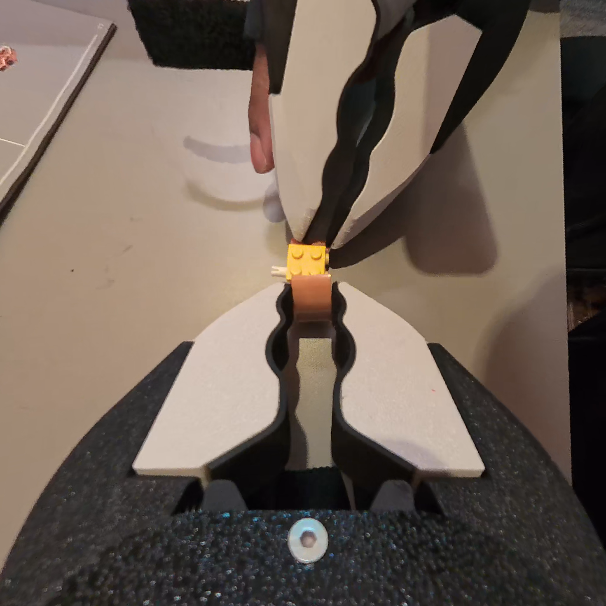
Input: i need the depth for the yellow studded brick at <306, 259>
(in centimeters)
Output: Depth: 14.0 cm.
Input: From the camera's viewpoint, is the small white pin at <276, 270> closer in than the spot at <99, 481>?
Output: nope
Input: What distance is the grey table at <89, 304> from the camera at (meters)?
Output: The camera is 0.163 m from the grey table at <89, 304>.
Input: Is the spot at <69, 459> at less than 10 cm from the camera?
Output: yep
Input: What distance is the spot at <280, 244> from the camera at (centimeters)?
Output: Roughly 17.2 cm from the viewpoint.
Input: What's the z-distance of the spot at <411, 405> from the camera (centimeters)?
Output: Looks like 7.4 cm.
